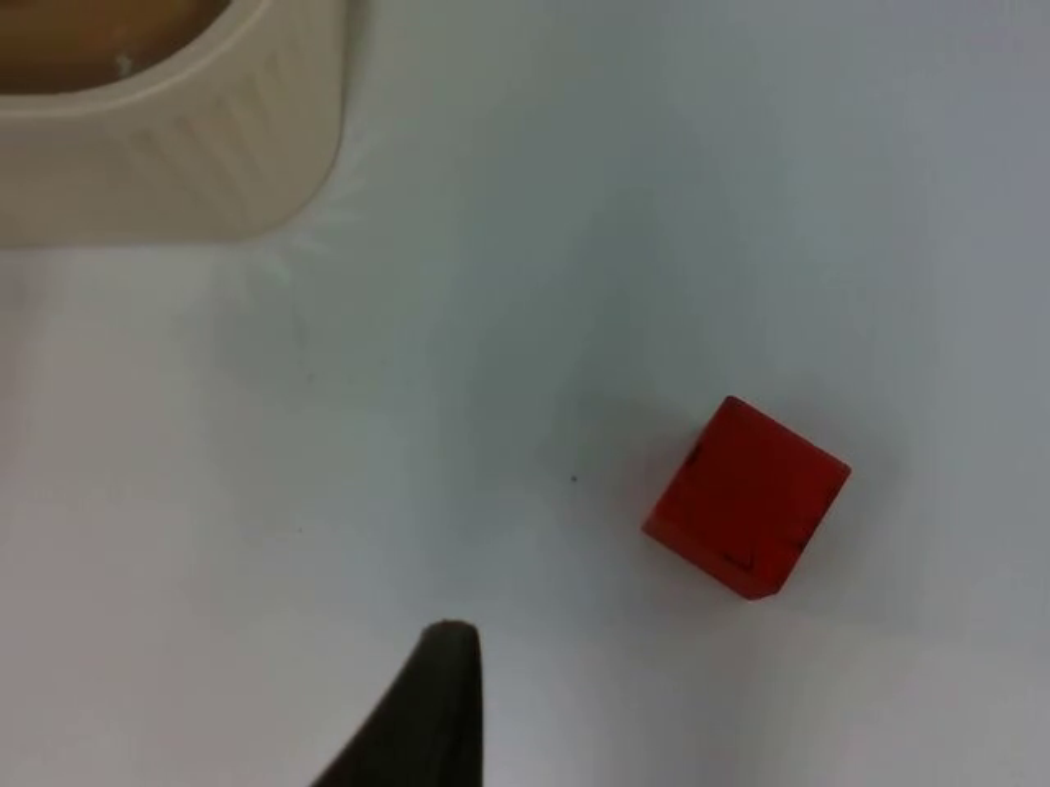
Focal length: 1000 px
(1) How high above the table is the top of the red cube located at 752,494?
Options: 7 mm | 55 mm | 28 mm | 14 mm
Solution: 55 mm
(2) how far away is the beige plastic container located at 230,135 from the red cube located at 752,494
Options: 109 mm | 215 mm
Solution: 215 mm
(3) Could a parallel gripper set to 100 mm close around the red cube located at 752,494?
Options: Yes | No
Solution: Yes
